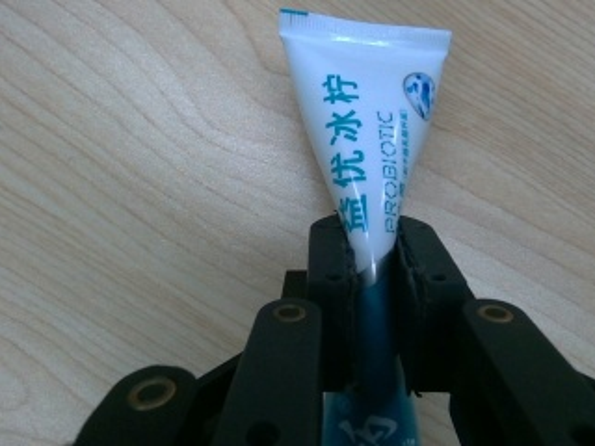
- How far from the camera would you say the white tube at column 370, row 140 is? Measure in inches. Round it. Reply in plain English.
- The white tube at column 370, row 140 sits 3 inches from the camera.
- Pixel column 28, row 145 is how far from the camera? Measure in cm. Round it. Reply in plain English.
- The range from the camera to pixel column 28, row 145 is 13 centimetres.
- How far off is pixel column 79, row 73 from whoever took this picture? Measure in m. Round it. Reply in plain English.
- From the lens, pixel column 79, row 73 is about 0.13 metres away.
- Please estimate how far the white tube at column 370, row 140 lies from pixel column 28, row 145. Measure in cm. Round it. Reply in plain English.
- The direct distance between the white tube at column 370, row 140 and pixel column 28, row 145 works out to 11 centimetres.
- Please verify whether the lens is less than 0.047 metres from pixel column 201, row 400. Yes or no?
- No.
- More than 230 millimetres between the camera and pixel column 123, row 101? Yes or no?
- No.
